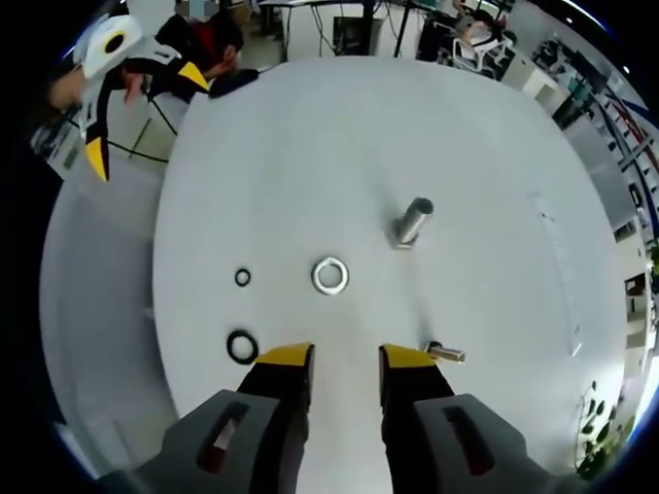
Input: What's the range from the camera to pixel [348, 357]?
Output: It's roughly 18.0 centimeters from the lens.
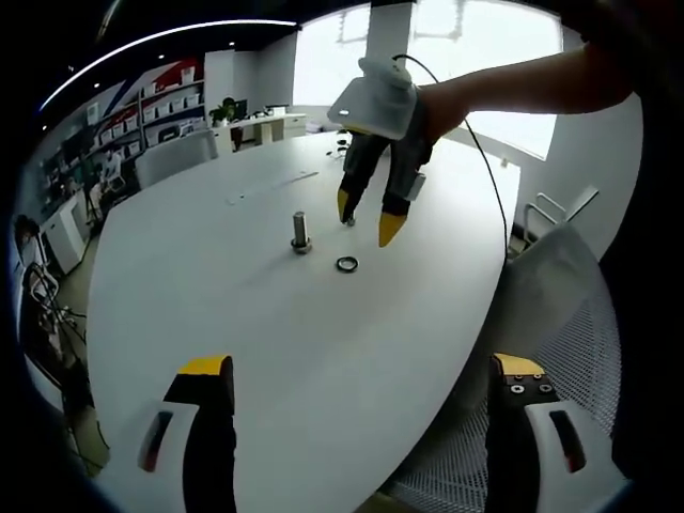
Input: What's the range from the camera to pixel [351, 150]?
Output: It's roughly 24.9 centimeters from the lens.
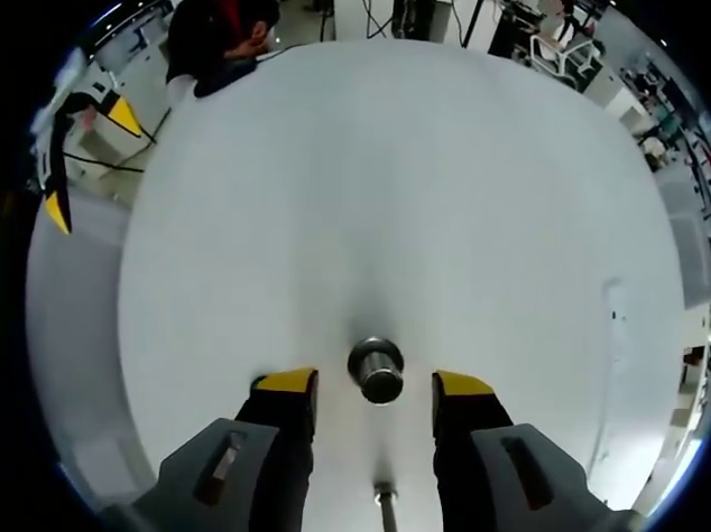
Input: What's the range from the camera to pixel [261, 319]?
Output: It's roughly 16.5 centimeters from the lens.
